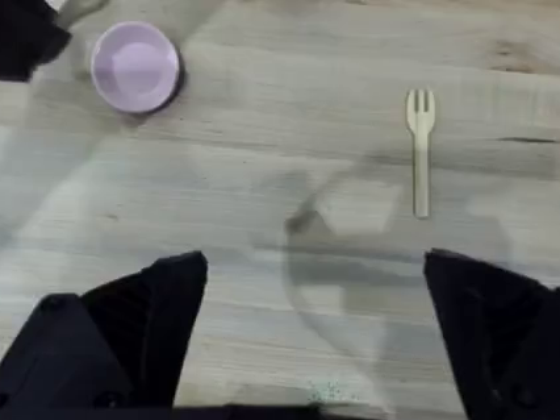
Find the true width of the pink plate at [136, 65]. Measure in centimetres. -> 8.0 cm
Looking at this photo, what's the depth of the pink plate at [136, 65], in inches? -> 17.0 in
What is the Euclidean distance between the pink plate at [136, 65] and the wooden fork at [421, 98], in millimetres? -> 257 mm
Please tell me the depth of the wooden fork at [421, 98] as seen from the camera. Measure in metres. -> 0.429 m
